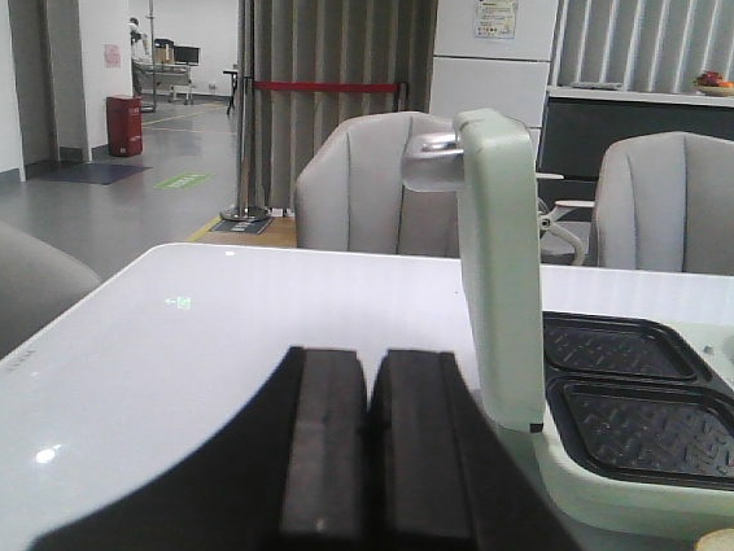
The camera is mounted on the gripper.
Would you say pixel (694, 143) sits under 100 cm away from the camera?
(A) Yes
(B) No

(B) No

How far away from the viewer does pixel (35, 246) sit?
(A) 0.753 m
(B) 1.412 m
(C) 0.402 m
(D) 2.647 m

(A) 0.753 m

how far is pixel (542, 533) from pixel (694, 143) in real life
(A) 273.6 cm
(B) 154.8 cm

(B) 154.8 cm

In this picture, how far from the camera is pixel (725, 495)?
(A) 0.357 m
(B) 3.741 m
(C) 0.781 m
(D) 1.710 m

(A) 0.357 m

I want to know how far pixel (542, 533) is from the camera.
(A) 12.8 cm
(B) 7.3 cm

(B) 7.3 cm

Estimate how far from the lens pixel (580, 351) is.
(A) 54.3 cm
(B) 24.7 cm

(A) 54.3 cm

